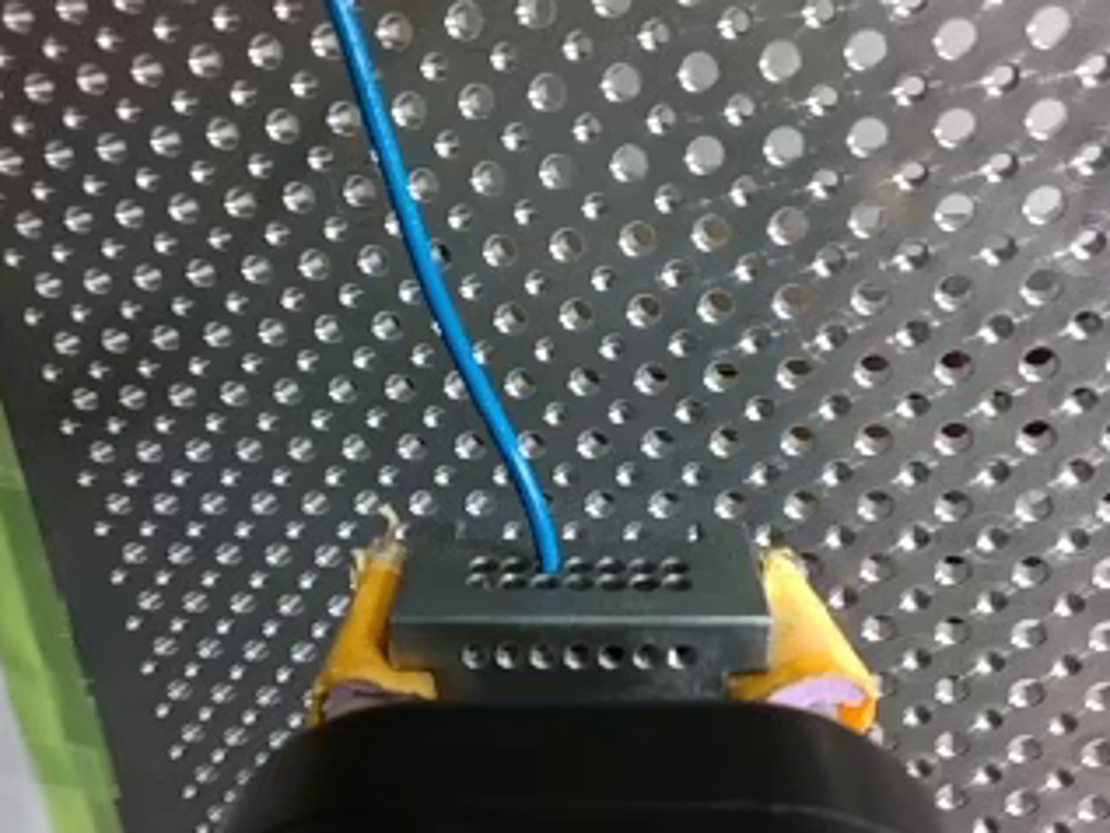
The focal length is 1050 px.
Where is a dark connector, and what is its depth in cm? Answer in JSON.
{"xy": [579, 593], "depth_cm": 11.5}
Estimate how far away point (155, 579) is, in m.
0.389
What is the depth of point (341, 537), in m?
0.356
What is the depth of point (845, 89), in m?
0.256
